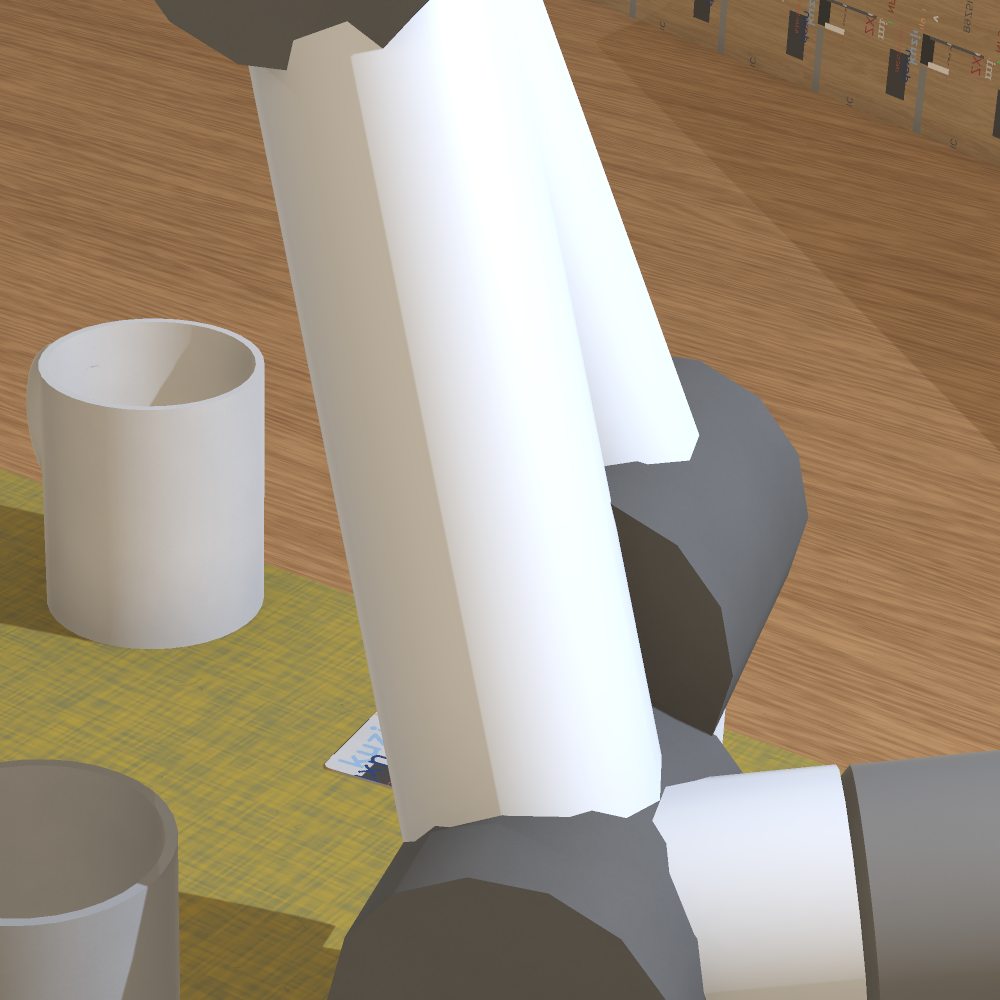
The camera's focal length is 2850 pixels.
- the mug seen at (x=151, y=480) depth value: 97.2 centimetres
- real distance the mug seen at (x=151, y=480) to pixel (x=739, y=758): 22.1 centimetres
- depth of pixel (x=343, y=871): 88.4 centimetres
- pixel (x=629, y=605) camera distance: 67.5 centimetres
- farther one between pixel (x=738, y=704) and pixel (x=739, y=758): Pixel (x=738, y=704)
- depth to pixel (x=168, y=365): 103.5 centimetres
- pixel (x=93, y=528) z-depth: 98.5 centimetres
